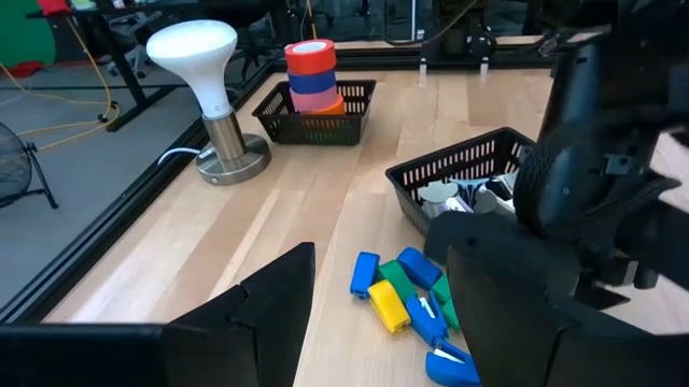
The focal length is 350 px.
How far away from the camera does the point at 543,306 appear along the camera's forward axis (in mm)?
65

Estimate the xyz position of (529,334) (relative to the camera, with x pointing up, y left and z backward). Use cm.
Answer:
(-2.6, -3.4, -6.5)

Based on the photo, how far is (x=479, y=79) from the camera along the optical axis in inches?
24.09

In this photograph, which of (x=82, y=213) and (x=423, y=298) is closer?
(x=423, y=298)

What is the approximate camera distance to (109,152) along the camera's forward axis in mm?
2365

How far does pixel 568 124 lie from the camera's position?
0.556ft

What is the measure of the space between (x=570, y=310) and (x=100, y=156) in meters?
2.862

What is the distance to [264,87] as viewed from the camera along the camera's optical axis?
0.678 m

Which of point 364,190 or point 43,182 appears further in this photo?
point 43,182

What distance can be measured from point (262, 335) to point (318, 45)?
43.4cm

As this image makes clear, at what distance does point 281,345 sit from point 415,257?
0.245 meters

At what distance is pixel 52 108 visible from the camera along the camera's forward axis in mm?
3114

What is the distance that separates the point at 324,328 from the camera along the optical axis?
28.2cm

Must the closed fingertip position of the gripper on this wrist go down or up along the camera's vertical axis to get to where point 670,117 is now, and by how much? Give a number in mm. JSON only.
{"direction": "up", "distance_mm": 53}

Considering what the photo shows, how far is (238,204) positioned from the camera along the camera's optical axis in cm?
41.3

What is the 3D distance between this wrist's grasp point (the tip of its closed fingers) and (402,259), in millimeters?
202

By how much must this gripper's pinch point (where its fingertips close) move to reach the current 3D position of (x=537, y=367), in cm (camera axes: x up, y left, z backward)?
(-1.2, -2.5, 4.7)

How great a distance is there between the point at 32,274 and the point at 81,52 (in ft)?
10.337

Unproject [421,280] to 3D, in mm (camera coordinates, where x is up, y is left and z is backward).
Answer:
(-70, -62, -295)

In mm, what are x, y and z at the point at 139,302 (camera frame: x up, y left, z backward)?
(-97, 192, -319)

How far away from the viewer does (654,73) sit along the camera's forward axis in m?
0.147

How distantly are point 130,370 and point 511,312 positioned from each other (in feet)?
0.216

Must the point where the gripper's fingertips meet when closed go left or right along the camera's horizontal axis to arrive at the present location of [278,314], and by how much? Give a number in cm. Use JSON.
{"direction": "left", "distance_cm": 2.4}

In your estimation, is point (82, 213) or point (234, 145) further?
point (82, 213)

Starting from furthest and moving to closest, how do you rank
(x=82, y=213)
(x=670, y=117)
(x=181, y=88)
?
1. (x=181, y=88)
2. (x=82, y=213)
3. (x=670, y=117)

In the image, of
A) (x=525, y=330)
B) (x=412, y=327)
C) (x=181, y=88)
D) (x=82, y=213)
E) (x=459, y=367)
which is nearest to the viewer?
(x=525, y=330)

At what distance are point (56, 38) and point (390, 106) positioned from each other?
449.5cm
